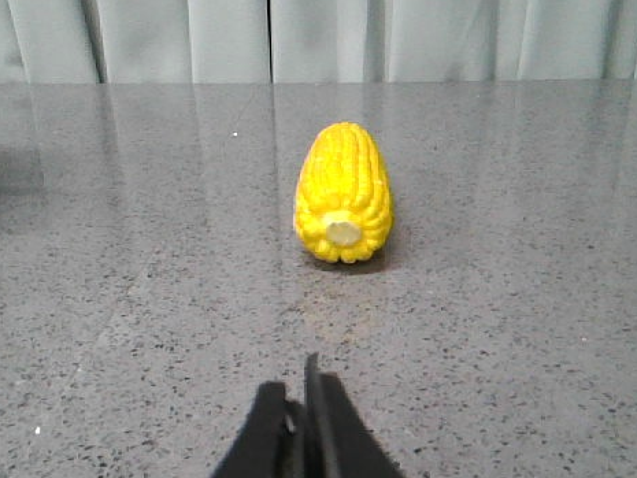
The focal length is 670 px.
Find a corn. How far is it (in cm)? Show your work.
Location: (343, 191)
Opposite edges: (296, 193), (392, 193)
Apparent span = 392 − 296 = 96 px
True span ≈ 5.0 cm
Distance = focal length × true span / apparent span = 670 × 5.0 / 96 = 34.9 cm
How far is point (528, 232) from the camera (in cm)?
38.3
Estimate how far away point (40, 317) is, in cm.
31.7
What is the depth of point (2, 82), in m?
0.795
